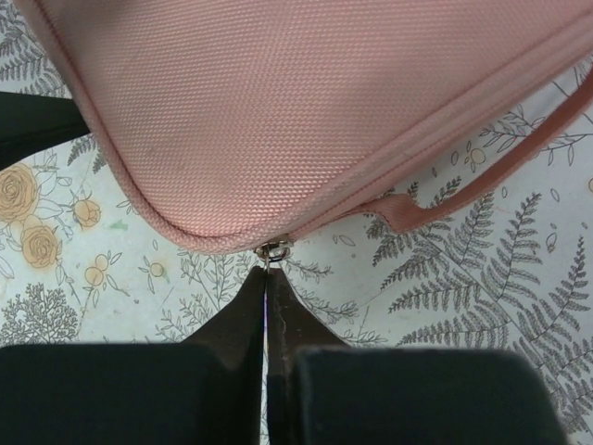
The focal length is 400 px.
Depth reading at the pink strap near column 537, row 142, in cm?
around 20.4 centimetres
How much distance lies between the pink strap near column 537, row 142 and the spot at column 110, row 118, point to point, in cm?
around 19.5 centimetres
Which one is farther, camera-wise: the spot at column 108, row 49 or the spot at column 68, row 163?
the spot at column 68, row 163
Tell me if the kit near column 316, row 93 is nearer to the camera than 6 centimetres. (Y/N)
N
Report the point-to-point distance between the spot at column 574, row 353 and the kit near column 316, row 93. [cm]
around 18.4 centimetres
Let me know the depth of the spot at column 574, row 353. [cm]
around 20.0 centimetres
